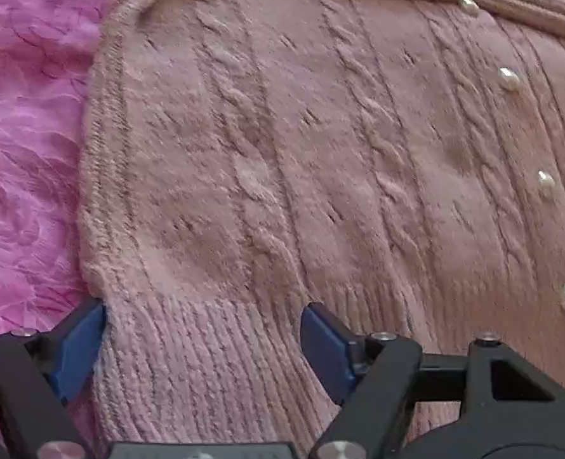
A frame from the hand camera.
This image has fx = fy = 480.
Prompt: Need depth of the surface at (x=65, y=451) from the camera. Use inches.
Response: 2.3 in

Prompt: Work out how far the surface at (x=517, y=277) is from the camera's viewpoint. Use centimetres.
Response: 21.5 cm

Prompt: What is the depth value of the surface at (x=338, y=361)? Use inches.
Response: 4.3 in

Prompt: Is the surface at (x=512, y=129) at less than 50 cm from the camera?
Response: Yes

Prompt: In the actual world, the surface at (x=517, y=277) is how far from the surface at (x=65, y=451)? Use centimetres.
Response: 21.5 cm

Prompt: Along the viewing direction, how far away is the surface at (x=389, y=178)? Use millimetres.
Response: 218 mm

